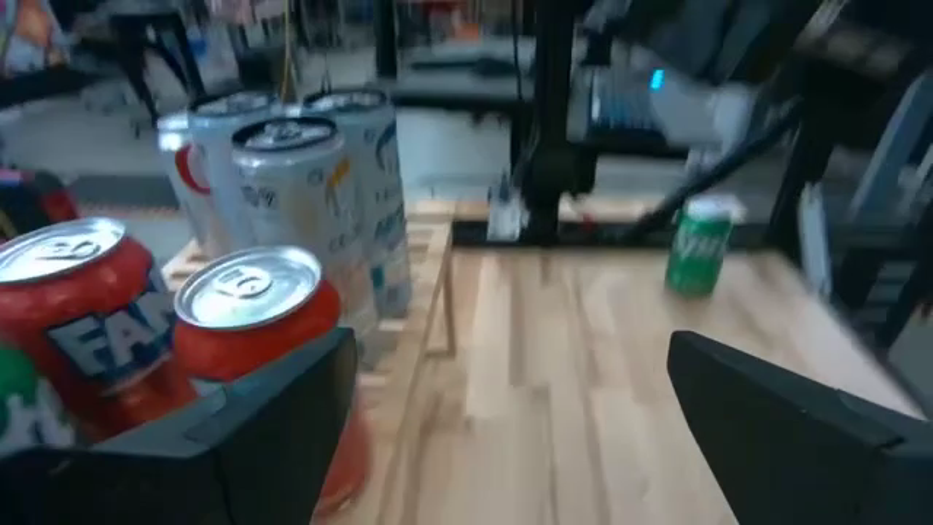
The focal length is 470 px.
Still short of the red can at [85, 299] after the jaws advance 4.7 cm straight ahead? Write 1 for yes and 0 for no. 1
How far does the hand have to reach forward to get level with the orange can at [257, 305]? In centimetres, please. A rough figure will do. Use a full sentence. Counting only the direction the gripper points, the orange can at [257, 305] is ahead of the jaw tips by 6 cm.
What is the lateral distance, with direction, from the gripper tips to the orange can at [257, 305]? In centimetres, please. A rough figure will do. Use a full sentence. The left-right offset of the orange can at [257, 305] with respect to the end effector is 9 cm to the left.
